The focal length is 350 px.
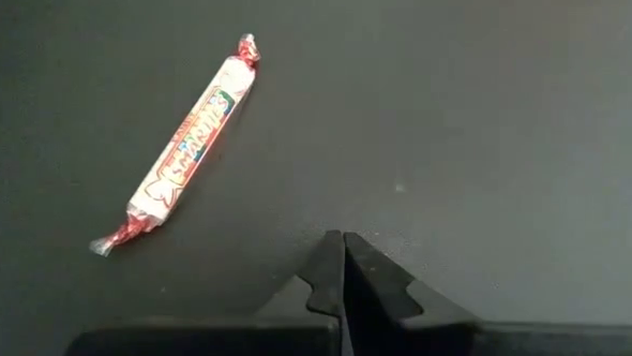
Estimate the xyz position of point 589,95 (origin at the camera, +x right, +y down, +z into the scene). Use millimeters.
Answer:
(117, -35, 149)

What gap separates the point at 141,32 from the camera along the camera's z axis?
0.138m

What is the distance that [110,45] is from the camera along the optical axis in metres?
0.135

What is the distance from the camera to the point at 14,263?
0.108 meters

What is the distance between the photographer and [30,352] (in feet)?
0.331

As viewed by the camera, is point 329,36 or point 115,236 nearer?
point 115,236

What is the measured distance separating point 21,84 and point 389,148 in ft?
0.455

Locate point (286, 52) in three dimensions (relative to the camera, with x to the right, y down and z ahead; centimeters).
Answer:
(-1.2, -5.1, 14.1)

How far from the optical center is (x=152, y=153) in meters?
0.123

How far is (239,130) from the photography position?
12.9 cm

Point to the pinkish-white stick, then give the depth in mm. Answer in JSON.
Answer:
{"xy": [187, 139], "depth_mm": 115}

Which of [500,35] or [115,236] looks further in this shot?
[500,35]

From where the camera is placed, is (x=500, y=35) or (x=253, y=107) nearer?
(x=253, y=107)

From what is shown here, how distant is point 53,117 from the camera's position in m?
0.124

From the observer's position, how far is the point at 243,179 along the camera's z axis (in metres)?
0.124

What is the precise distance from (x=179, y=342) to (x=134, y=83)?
4.84 inches

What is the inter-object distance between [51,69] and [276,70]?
0.085m
